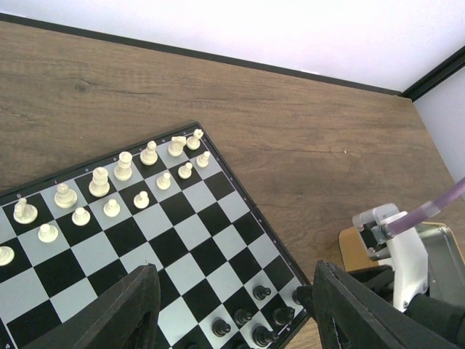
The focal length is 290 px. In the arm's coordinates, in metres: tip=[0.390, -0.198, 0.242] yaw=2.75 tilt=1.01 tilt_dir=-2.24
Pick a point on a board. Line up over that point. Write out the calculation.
Board: pixel (211, 243)
Going straight down, the gripper lands at: (146, 317)
Gap right in the picture: about 0.061 m
Gap up in the picture: about 0.078 m
Picture right, in the arm's axes = (cos(yaw), sin(yaw)) = (cos(2.75), sin(2.75)) = (-0.924, 0.382)
Picture up, in the arm's axes = (-sin(yaw), cos(yaw)) = (-0.382, -0.924)
Move = gap right * picture right + gap up * picture up = 0.061 * (-0.924, 0.382) + 0.078 * (-0.382, -0.924) = (-0.086, -0.049) m
Target = tip + move = (0.390, -0.198) + (-0.086, -0.049) = (0.304, -0.247) m
Distance to move = sqrt((-0.086)^2 + (-0.049)^2) = 0.099 m
Lined up to begin with (within 0.02 m)? 0.099 >= 0.02, so no
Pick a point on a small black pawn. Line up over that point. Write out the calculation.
Small black pawn: pixel (262, 336)
Going straight down, the gripper lands at: (146, 317)
Gap right in the picture: about 0.120 m
Gap up in the picture: about -0.015 m
Picture right, in the arm's axes = (cos(yaw), sin(yaw)) = (cos(2.75), sin(2.75)) = (-0.924, 0.382)
Picture up, in the arm's axes = (-sin(yaw), cos(yaw)) = (-0.382, -0.924)
Move = gap right * picture right + gap up * picture up = 0.120 * (-0.924, 0.382) + (-0.015) * (-0.382, -0.924) = (-0.105, 0.060) m
Target = tip + move = (0.390, -0.198) + (-0.105, 0.060) = (0.285, -0.138) m
Distance to move = sqrt((-0.105)^2 + 0.060^2) = 0.121 m
Lined up to begin with (within 0.02 m)? 0.121 >= 0.02, so no
